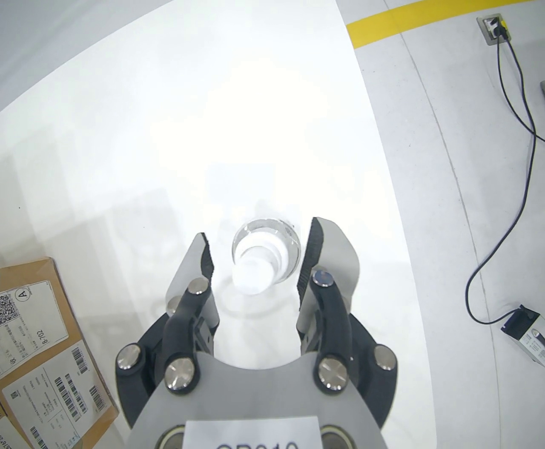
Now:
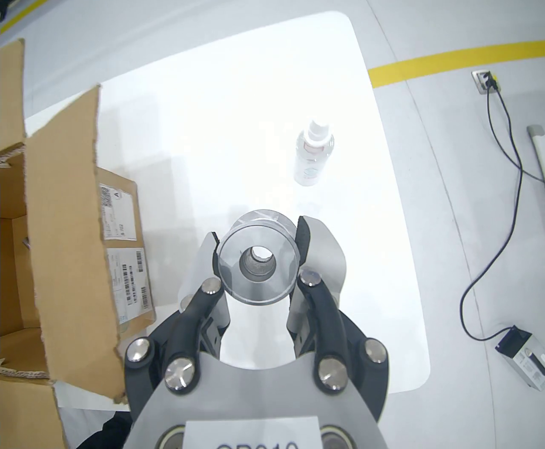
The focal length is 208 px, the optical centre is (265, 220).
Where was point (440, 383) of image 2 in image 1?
[445, 365]
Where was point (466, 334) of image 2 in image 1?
[472, 319]
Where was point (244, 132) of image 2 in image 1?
[177, 175]
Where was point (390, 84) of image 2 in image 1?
[383, 39]
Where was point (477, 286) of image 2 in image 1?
[484, 269]
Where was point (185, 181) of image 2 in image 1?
[110, 253]
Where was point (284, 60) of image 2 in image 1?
[222, 48]
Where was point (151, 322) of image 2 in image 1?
[113, 418]
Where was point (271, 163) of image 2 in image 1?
[222, 221]
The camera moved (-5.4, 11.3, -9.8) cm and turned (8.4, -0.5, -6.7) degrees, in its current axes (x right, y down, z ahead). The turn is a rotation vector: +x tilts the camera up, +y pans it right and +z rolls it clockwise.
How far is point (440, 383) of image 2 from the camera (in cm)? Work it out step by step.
Same point in image 1: (445, 365)
Lens distortion: too large to triangulate
Depth by eye ≈ 73.8 cm
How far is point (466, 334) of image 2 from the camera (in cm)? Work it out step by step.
Same point in image 1: (472, 319)
Lens distortion: too large to triangulate
Depth by eye ≈ 74.1 cm
